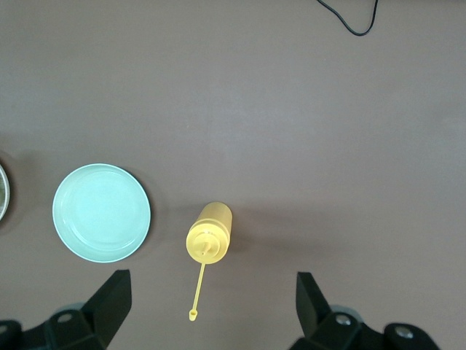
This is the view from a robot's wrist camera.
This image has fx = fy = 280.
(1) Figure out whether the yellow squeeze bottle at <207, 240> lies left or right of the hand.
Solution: left
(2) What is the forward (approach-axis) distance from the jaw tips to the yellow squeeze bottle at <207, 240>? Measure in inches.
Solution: 8.8 inches
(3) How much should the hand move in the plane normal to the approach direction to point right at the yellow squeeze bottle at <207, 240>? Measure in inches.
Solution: left: 1.0 inches, down: 2.2 inches
